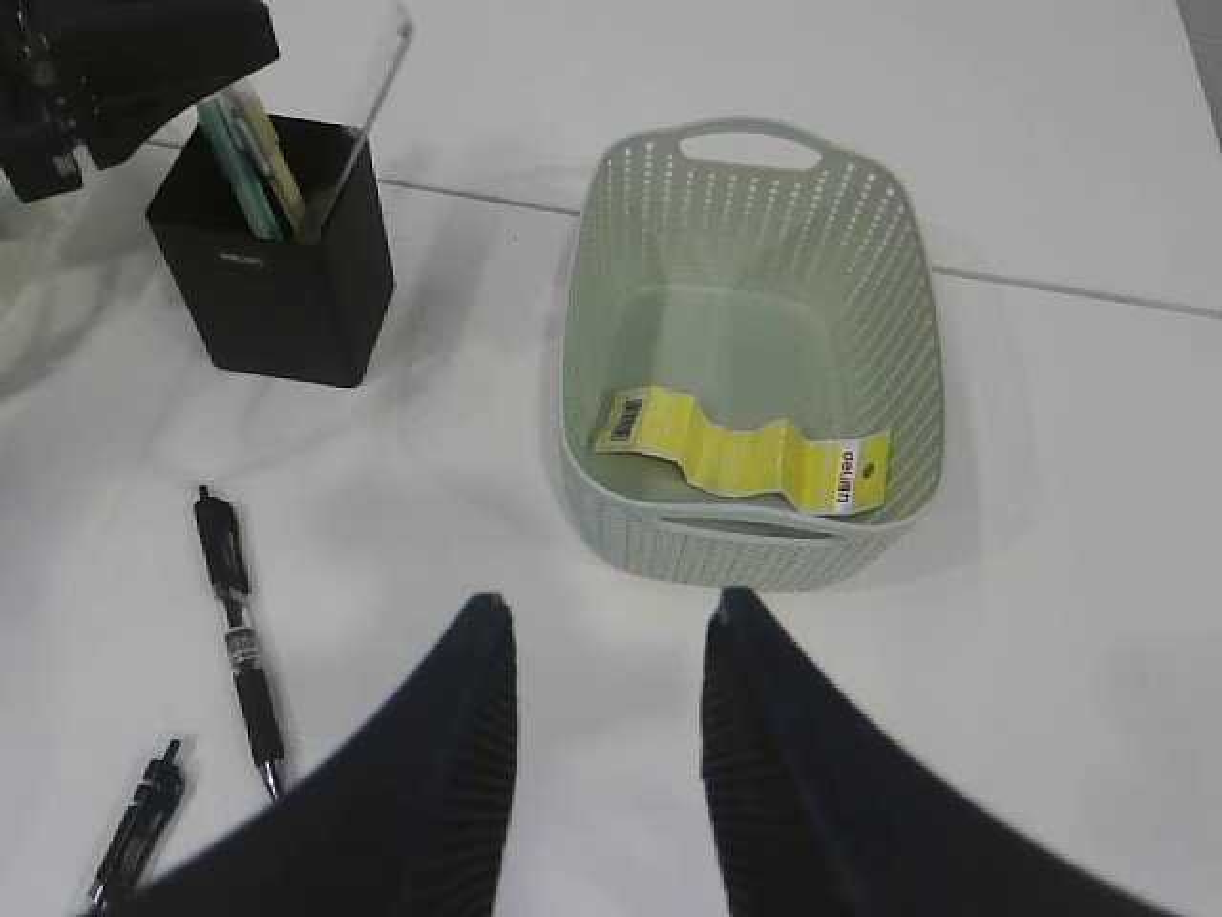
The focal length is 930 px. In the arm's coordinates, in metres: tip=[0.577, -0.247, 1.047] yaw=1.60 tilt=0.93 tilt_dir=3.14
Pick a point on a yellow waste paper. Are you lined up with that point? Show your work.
Yellow waste paper: pixel (833, 476)
Where the gripper would land if it went straight down: (562, 829)
Error right in the image ~ 0.124 m
Error up in the image ~ 0.150 m
Image right, in the arm's axes = (cos(yaw), sin(yaw)) = (cos(1.60), sin(1.60)) = (-0.029, 1.000)
Image up, in the arm's axes = (-sin(yaw), cos(yaw)) = (-1.000, -0.029)
Move = error right * image right + error up * image up = 0.124 * (-0.029, 1.000) + 0.150 * (-1.000, -0.029) = (-0.154, 0.120) m
Target = tip + move = (0.577, -0.247) + (-0.154, 0.120) = (0.423, -0.127) m
Distance to move = sqrt((-0.154)**2 + 0.120**2) = 0.195 m
Lined up (within 0.02 m)? 0.195 >= 0.02, so no
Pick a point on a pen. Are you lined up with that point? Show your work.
Pen: pixel (214, 514)
Where the gripper would land if it went straight down: (562, 829)
Error right in the image ~ -0.154 m
Error up in the image ~ 0.130 m
Image right, in the arm's axes = (cos(yaw), sin(yaw)) = (cos(1.60), sin(1.60)) = (-0.029, 1.000)
Image up, in the arm's axes = (-sin(yaw), cos(yaw)) = (-1.000, -0.029)
Move = error right * image right + error up * image up = -0.154 * (-0.029, 1.000) + 0.130 * (-1.000, -0.029) = (-0.126, -0.158) m
Target = tip + move = (0.577, -0.247) + (-0.126, -0.158) = (0.451, -0.405) m
Distance to move = sqrt((-0.126)**2 + (-0.158)**2) = 0.202 m
Lined up (within 0.02 m)? 0.202 >= 0.02, so no
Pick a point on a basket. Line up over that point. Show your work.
Basket: pixel (749, 287)
Where the gripper would land if it went straight down: (562, 829)
Error right in the image ~ 0.099 m
Error up in the image ~ 0.273 m
Image right, in the arm's axes = (cos(yaw), sin(yaw)) = (cos(1.60), sin(1.60)) = (-0.029, 1.000)
Image up, in the arm's axes = (-sin(yaw), cos(yaw)) = (-1.000, -0.029)
Move = error right * image right + error up * image up = 0.099 * (-0.029, 1.000) + 0.273 * (-1.000, -0.029) = (-0.276, 0.091) m
Target = tip + move = (0.577, -0.247) + (-0.276, 0.091) = (0.301, -0.156) m
Distance to move = sqrt((-0.276)**2 + 0.091**2) = 0.291 m
Lined up before the move (within 0.02 m)? 0.291 >= 0.02, so no
